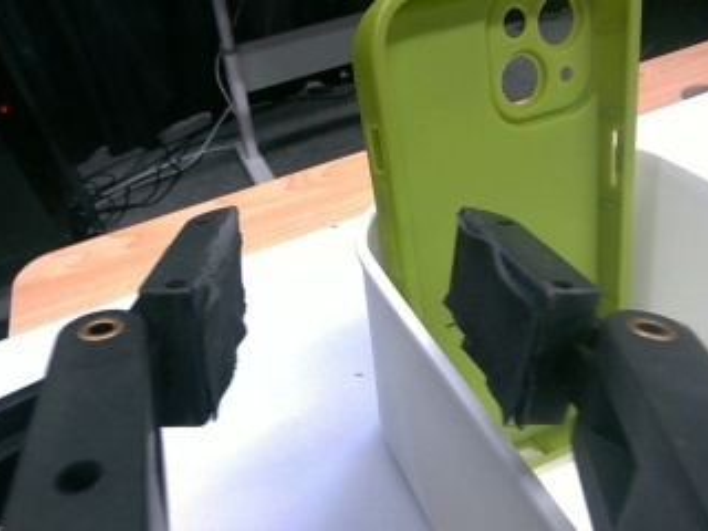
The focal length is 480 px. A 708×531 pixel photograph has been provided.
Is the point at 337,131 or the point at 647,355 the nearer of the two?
the point at 647,355

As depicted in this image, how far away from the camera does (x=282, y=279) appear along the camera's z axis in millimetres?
257

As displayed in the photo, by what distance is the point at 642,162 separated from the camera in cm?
15.0

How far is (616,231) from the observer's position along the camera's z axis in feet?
0.496

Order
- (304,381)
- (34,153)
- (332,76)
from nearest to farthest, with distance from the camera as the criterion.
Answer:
(304,381), (34,153), (332,76)

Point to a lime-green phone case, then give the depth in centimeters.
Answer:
(490,167), 13.7 centimeters

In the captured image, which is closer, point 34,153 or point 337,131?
point 34,153

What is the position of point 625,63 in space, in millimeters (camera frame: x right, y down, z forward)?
(72, -54, 133)

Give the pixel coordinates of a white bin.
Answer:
[434, 421]

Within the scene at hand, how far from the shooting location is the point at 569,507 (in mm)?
162

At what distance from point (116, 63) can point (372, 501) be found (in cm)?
186.1

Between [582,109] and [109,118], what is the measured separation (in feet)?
6.213

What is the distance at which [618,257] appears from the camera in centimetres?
15.4

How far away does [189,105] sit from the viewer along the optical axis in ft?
6.140

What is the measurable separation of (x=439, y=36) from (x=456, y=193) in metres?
0.040

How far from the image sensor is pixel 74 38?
1.501 meters

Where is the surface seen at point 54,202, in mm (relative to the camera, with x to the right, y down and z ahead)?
(-780, -164, 1187)

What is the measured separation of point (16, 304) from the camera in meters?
0.278

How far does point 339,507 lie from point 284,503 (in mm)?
20
